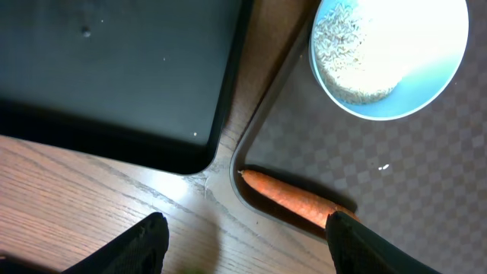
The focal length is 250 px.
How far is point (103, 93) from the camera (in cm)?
22.3
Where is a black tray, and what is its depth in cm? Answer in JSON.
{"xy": [114, 76], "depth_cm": 22.0}
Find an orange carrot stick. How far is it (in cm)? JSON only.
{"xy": [293, 199], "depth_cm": 23.5}
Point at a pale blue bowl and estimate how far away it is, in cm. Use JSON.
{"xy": [388, 52], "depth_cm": 21.7}
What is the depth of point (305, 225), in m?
0.248
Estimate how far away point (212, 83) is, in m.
0.225
